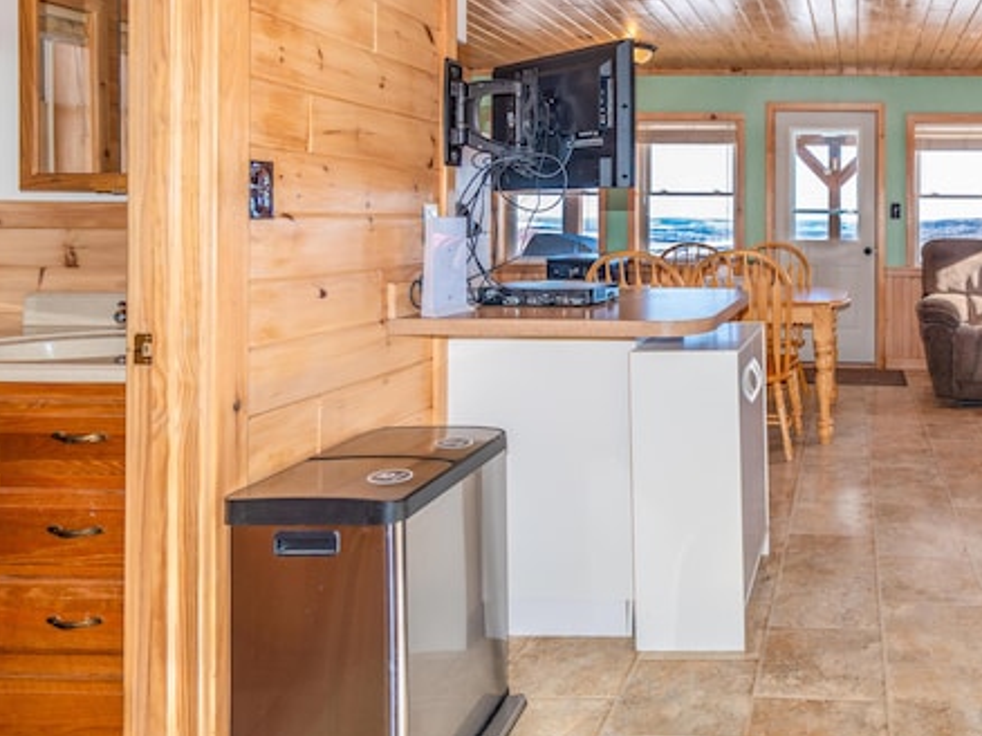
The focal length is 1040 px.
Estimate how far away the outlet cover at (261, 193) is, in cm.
177.3
